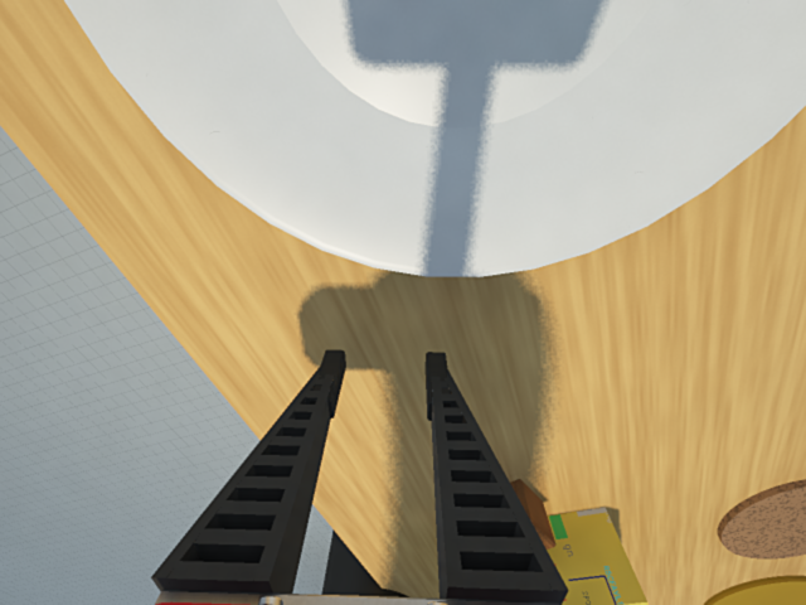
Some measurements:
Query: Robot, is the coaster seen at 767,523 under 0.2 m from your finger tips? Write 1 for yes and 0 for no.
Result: 0
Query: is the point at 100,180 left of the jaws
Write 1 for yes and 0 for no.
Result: 1
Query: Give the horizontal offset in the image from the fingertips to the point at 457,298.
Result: 1.2 in right
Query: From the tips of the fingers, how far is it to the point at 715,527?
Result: 10.4 in
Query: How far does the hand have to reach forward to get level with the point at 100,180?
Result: 0.3 in
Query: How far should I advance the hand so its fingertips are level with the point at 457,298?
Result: 0.4 in
